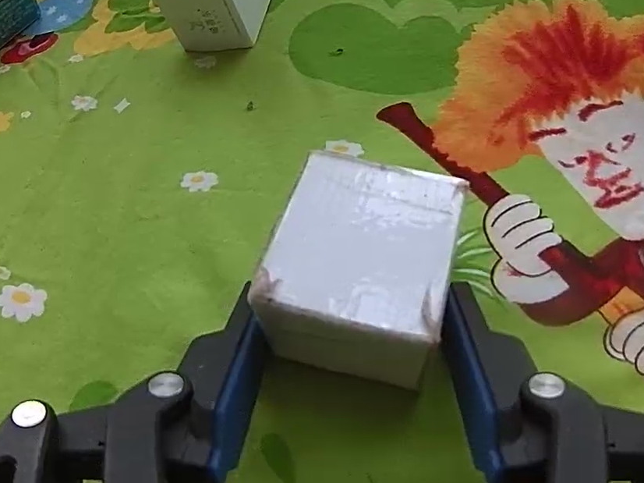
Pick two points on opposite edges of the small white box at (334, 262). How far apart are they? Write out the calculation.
True size ≈ 3.9 cm
Endpoints: (266, 249), (448, 285)
Size in the image = √((448 − 266)² + (285 − 249)²) = 186 px
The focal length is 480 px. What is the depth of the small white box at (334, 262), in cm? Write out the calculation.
Depth = focal length × true size ÷ size in the image = 480 × 3.9 ÷ 186 = 10.1 cm
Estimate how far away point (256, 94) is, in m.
0.18
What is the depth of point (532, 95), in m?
0.18
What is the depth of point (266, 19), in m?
0.21
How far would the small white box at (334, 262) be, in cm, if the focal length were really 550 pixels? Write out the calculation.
Depth = focal length × true size ÷ size in the image = 550 × 3.9 ÷ 186 = 11.5 cm
